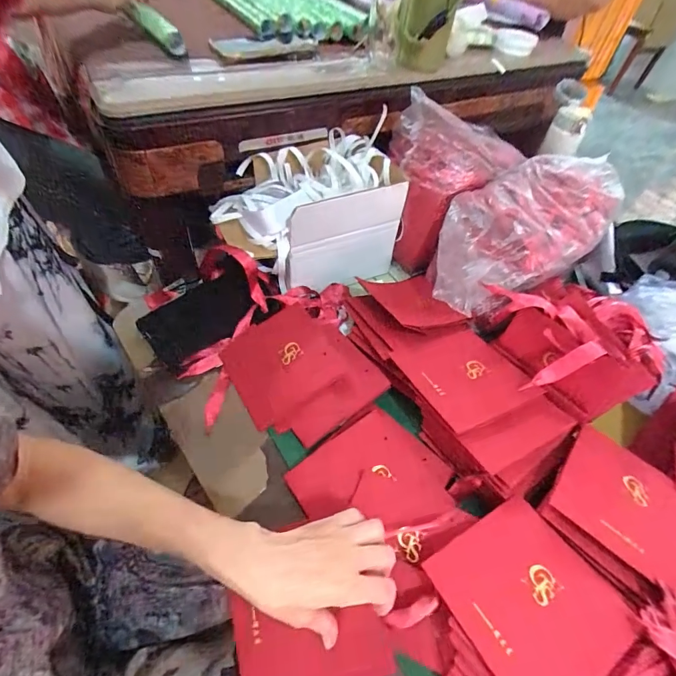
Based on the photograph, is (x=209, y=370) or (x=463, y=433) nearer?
(x=463, y=433)

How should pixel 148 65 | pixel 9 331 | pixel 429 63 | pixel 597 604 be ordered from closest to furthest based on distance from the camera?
1. pixel 597 604
2. pixel 9 331
3. pixel 148 65
4. pixel 429 63

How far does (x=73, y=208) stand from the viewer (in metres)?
0.687

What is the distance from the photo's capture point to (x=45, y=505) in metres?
0.330

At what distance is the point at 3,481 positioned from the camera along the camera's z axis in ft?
0.995

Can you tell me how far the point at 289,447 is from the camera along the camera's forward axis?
1.589 feet

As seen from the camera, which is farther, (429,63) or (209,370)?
(429,63)

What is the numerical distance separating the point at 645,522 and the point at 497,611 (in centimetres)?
18.5

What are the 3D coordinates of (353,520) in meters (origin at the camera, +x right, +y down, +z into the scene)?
(0.014, 0.168, 0.357)

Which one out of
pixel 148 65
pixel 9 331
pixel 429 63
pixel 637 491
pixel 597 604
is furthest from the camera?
pixel 429 63

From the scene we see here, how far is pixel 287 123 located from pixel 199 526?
21.53 inches

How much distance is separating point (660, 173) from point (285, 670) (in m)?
2.750

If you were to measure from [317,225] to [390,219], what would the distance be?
0.113 m

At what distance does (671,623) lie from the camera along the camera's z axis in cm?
33.0

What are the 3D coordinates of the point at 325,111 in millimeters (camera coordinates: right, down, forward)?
(-19, -336, 577)

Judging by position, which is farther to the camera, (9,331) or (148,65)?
(148,65)

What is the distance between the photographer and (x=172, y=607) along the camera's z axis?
44.6 centimetres

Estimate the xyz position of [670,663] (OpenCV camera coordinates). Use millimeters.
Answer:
(268, 262, 314)

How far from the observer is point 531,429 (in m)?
0.445

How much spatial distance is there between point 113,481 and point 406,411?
1.086 ft

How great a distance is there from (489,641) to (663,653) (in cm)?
14.0

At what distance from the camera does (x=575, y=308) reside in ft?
1.595

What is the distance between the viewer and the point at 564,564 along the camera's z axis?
373 mm
